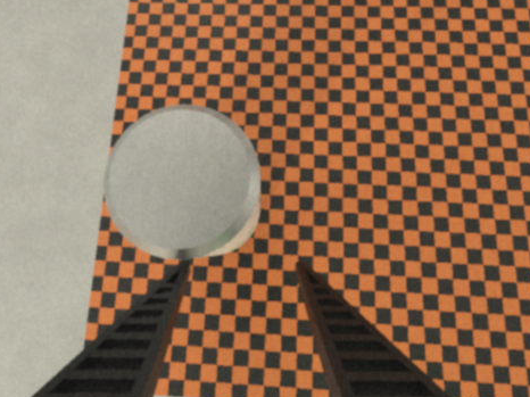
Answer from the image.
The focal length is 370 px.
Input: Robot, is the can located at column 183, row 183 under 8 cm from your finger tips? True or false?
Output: true
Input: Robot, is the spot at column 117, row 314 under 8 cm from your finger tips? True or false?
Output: false
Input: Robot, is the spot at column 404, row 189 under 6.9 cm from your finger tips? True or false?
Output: false
